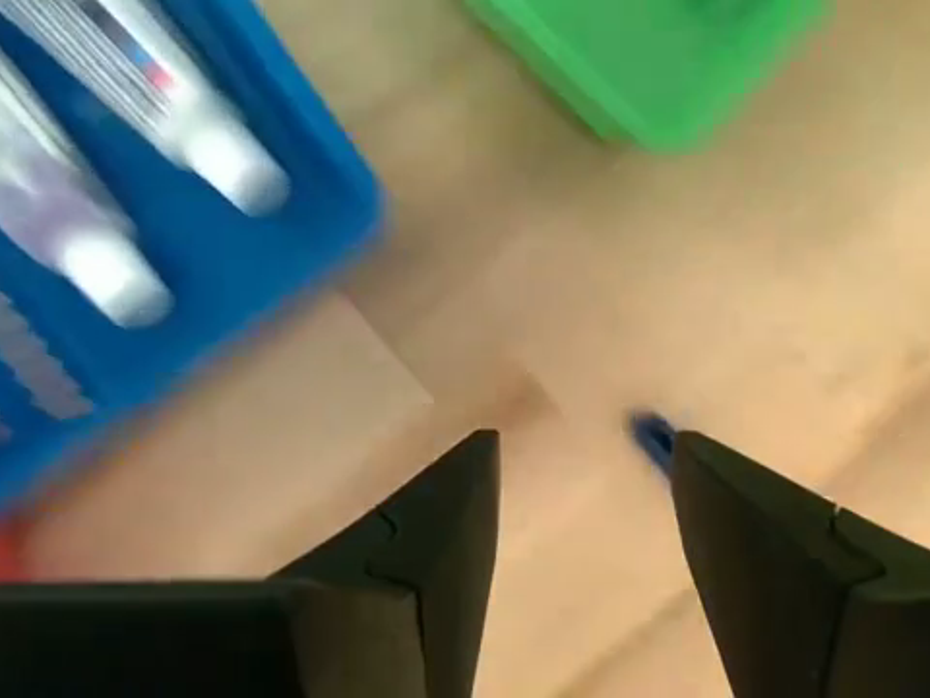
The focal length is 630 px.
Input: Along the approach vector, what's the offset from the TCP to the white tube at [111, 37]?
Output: Around 2.7 inches
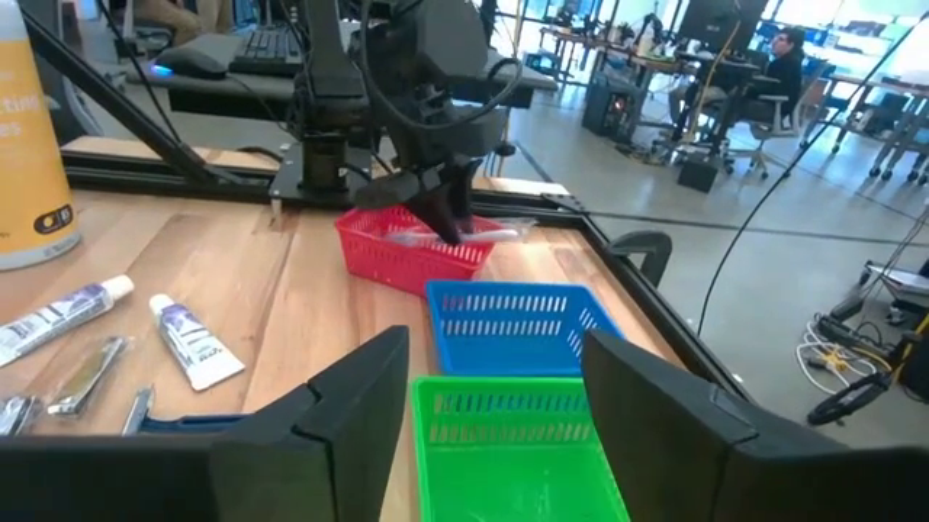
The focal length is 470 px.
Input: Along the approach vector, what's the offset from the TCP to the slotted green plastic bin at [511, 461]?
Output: Around 6.1 inches
